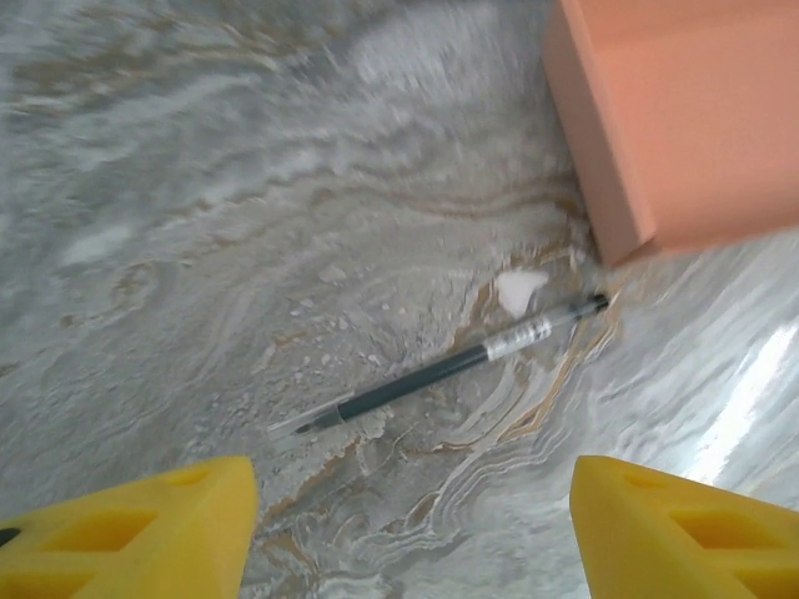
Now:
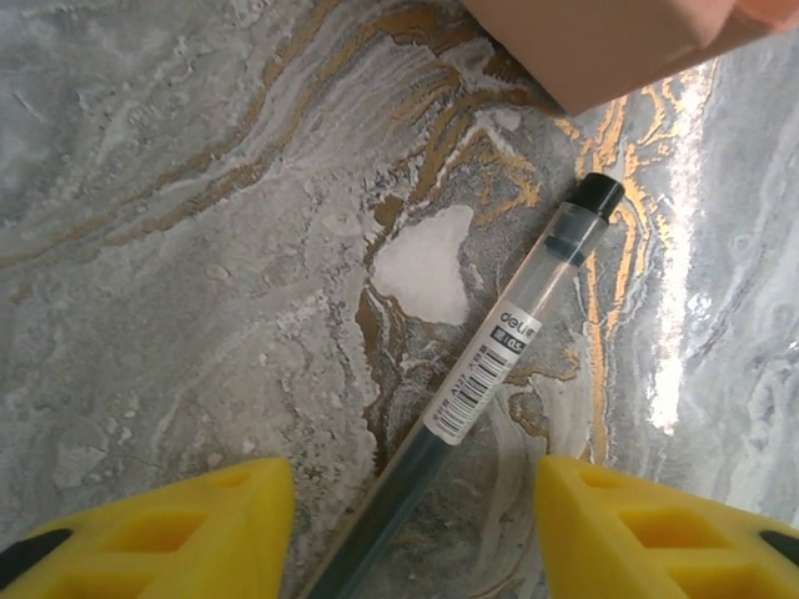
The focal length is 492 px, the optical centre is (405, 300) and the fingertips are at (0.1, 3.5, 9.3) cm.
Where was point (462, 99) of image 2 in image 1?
[567, 241]
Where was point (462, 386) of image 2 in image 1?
[507, 335]
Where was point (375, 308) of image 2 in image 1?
[488, 290]
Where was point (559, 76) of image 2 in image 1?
[606, 248]
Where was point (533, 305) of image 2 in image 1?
[553, 322]
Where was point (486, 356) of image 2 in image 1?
[523, 330]
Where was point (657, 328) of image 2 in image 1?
[595, 374]
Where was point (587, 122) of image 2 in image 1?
[609, 276]
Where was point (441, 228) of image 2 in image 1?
[532, 279]
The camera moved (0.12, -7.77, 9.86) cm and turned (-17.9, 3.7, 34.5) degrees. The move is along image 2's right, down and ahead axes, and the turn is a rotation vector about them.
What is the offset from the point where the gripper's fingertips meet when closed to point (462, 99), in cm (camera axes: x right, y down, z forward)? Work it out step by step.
In image 1: (567, 241)
Lens distortion: small
With the camera's turn undone = (567, 241) rotated by (17.9, -3.7, -34.5) degrees = (435, 1)
Disparity in y = 1 − 99 = -98 px
Pixels from centre = 1 − 300 = -299 px
Depth = (focal length × move down − pixels from centre × move ahead) / disparity = (492 × (-7.77) − (-299) × 9.86) / (-98) = (-3822.84 − (-2948.14)) / (-98) = -874.7 / (-98) = 8.9 cm
Right of the camera = (x − centre x) × depth / focal length = (462 − 405) × 8.9 / 492 = 1.0 cm
Down from the camera = (y − centre y) × depth / focal length = (99 − 300) × 8.9 / 492 = -3.6 cm
Offset = (right, down, depth) − fingertips = (1.0, -3.6, 8.9) − (0.1, 3.5, 9.3) = (0.9, -7.1, -0.4) cm
Between the fingers? no
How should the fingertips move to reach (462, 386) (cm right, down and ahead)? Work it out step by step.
In image 1: (507, 335)
Lens distortion: small
With the camera's turn undone = (507, 335) rotated by (17.9, -3.7, -34.5) degrees = (435, 131)
Disparity in y = 131 − 386 = -255 px
Pixels from centre = 131 − 300 = -169 px
Depth = (focal length × move down − pixels from centre × move ahead) / disparity = (492 × (-7.77) − (-169) × 9.86) / (-255) = (-3822.84 − (-1666.34)) / (-255) = -2156.5 / (-255) = 8.5 cm
Right of the camera = (x − centre x) × depth / focal length = (462 − 405) × 8.5 / 492 = 1.0 cm
Down from the camera = (y − centre y) × depth / focal length = (386 − 300) × 8.5 / 492 = 1.5 cm
Offset = (right, down, depth) − fingertips = (1.0, 1.5, 8.5) − (0.1, 3.5, 9.3) = (0.9, -2.0, -0.8) cm
Between the fingers? no
